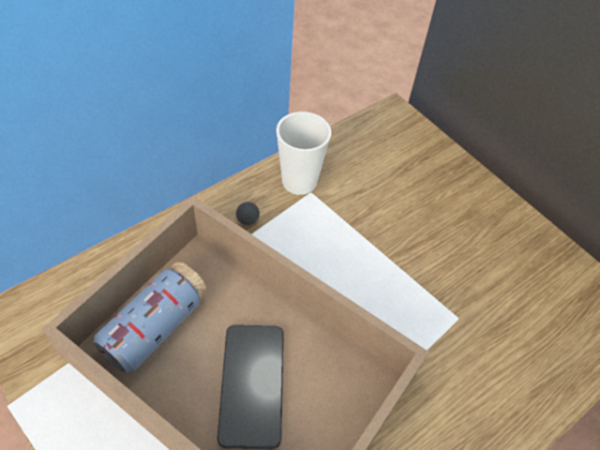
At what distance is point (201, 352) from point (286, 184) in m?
0.299

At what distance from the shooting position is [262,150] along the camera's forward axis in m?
1.523

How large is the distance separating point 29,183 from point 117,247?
0.395 m

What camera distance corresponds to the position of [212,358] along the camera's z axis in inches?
29.37

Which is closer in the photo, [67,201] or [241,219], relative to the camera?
[241,219]

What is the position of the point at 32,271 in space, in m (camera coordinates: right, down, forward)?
(-0.599, 0.104, 1.294)

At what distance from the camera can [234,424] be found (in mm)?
691

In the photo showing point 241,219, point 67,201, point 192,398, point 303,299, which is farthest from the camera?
point 67,201

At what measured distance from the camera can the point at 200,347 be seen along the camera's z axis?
0.754m

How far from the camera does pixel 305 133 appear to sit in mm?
892

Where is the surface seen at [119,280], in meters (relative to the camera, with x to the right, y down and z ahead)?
(-0.233, 0.072, 0.745)

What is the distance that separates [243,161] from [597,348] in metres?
0.964

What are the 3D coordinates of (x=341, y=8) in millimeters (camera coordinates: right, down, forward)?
(166, -858, 2292)

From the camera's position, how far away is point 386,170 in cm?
95.9

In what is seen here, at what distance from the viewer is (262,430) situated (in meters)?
0.688

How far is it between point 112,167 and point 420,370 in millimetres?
793

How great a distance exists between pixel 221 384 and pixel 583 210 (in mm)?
630

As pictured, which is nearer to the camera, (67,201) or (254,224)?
(254,224)

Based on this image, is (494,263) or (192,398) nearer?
(192,398)

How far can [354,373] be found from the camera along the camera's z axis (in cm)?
74.5

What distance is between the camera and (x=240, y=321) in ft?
2.557

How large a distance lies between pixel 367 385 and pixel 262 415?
138 mm

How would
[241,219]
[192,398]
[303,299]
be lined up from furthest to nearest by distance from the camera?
[241,219] → [303,299] → [192,398]
